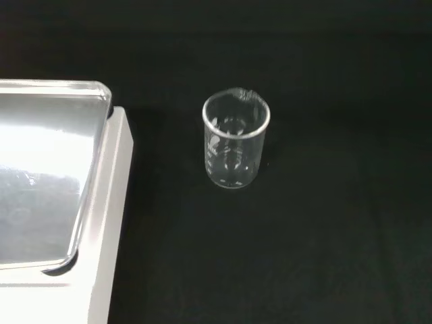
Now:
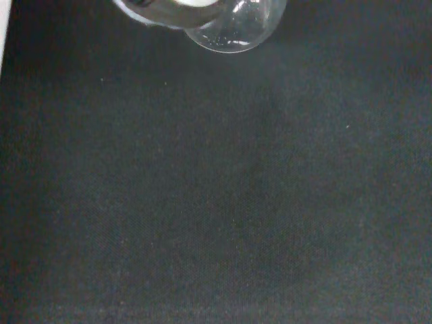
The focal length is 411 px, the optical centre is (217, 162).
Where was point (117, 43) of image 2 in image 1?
[176, 194]
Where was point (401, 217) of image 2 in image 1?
[330, 283]
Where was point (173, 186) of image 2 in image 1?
[207, 268]
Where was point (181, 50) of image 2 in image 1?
[209, 197]
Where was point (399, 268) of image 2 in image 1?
[330, 311]
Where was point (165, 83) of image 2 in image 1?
[202, 214]
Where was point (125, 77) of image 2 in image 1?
[181, 212]
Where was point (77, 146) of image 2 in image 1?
[157, 247]
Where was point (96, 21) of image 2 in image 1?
[166, 184]
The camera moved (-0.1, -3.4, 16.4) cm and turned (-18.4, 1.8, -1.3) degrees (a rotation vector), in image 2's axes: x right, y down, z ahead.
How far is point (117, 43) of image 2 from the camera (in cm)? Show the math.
In image 1: (176, 194)
Lens distortion: small
Without the rotation = (176, 194) rotated by (18.4, -1.8, 1.3) degrees = (162, 59)
Shift in x = 162 - 117 = 45 px
Pixels from centre = 162 - 217 = -55 px
Depth = (focal length × move right - pixels from centre × move ahead) / shift = (411 × (-0.1) - (-55) × 16.4) / 45 = (-41.1 - (-902)) / 45 = 860.9 / 45 = 19.1 cm
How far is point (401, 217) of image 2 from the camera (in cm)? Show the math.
In image 1: (330, 283)
Lens distortion: small
Without the rotation = (330, 283) rotated by (18.4, -1.8, 1.3) degrees = (311, 150)
Shift in x = 311 - 401 = -90 px
Pixels from centre = 311 - 217 = 94 px
Depth = (focal length × move right - pixels from centre × move ahead) / shift = (411 × (-0.1) - 94 × 16.4) / (-90) = (-41.1 - 1541.6) / (-90) = -1582.7 / (-90) = 17.6 cm
